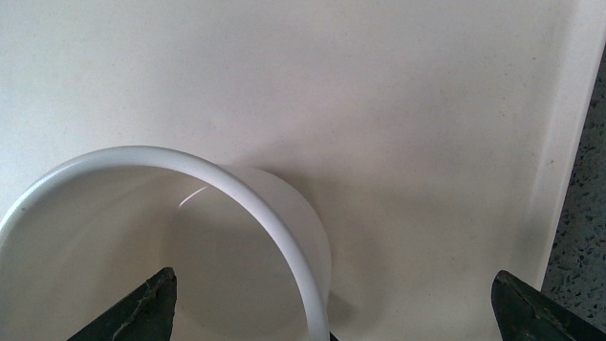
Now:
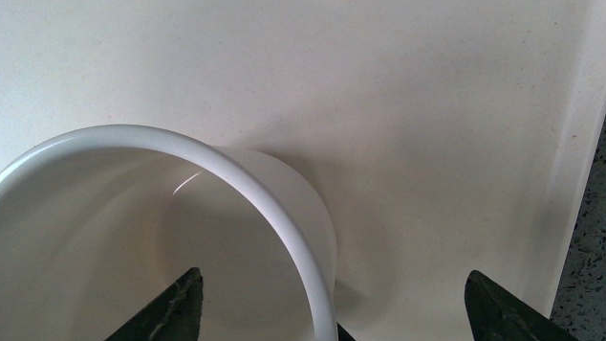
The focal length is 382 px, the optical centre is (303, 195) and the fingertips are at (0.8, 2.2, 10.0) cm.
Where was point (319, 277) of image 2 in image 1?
[313, 285]
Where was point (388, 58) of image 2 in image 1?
[381, 86]
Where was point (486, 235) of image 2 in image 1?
[471, 252]
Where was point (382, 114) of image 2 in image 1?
[376, 137]
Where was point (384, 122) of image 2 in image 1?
[377, 144]
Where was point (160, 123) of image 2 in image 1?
[167, 141]
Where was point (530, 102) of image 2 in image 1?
[512, 129]
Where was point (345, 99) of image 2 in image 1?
[341, 122]
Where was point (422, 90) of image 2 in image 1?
[413, 116]
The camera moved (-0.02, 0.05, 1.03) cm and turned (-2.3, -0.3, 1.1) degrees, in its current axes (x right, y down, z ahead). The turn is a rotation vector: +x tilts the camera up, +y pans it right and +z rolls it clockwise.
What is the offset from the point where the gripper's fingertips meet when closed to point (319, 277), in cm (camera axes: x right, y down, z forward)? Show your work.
Match in image 1: (313, 285)
Lens distortion: small
With the camera's turn undone = (313, 285) rotated by (2.3, 0.3, -1.1) degrees = (316, 269)
Parallax in y = 269 - 277 = -8 px, too small to triangulate
Depth ≈ 7.6 cm
Right of the camera = (x - centre x) * depth / focal length = (319 - 303) * 7.6 / 382 = 0.3 cm
Down from the camera = (y - centre y) * depth / focal length = (277 - 195) * 7.6 / 382 = 1.6 cm
From the fingertips = (right, down, depth) - fingertips = (0.3, 1.6, 7.6) - (0.8, 2.2, 10.0) = (-0.5, -0.6, -2.4) cm
Would the fingertips close on that exact spot? maybe
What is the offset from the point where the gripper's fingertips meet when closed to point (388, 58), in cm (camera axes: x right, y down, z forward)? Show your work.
Match in image 1: (381, 86)
Lens distortion: small
With the camera's turn undone = (381, 86) rotated by (2.3, 0.3, -1.1) degrees = (382, 68)
Parallax in y = 68 - 58 = 10 px
Pixels from centre = 68 - 195 = -127 px
Depth = (focal length * move down - pixels from centre * move ahead) / parallax = (382 * 0.05 - (-127) * 1.03) / 10 = (19.1 - (-130.81)) / 10 = 149.91 / 10 = 15.0 cm
Right of the camera = (x - centre x) * depth / focal length = (388 - 303) * 15.0 / 382 = 3.3 cm
Down from the camera = (y - centre y) * depth / focal length = (58 - 195) * 15.0 / 382 = -5.4 cm
From the fingertips = (right, down, depth) - fingertips = (3.3, -5.4, 15.0) - (0.8, 2.2, 10.0) = (2.5, -7.6, 5.0) cm
Would the fingertips close on that exact spot? no
